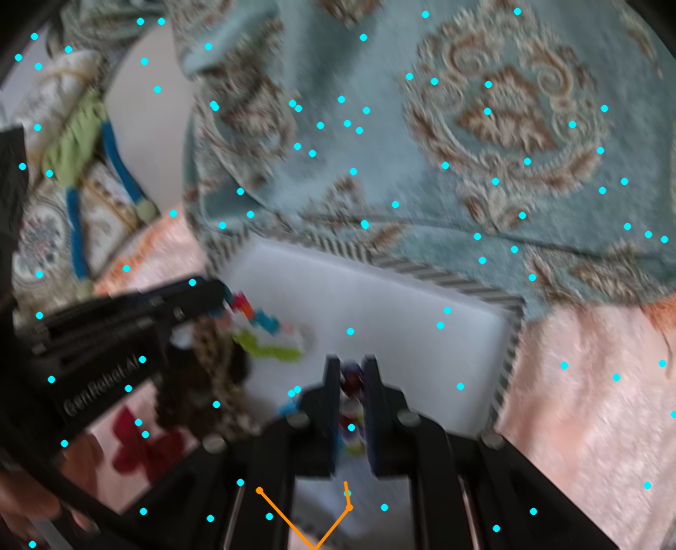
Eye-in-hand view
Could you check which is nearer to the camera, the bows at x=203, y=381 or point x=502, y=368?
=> point x=502, y=368
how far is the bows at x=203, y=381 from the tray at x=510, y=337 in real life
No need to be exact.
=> 26 centimeters
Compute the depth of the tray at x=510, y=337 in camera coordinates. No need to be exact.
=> 18 centimeters
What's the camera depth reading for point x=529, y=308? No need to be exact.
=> 20 centimeters
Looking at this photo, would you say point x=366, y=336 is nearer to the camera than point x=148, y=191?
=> yes
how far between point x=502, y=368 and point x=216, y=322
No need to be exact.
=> 23 centimeters
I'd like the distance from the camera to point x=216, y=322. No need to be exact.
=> 21 centimeters
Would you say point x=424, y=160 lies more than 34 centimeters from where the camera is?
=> no
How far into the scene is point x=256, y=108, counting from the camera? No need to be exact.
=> 31 centimeters
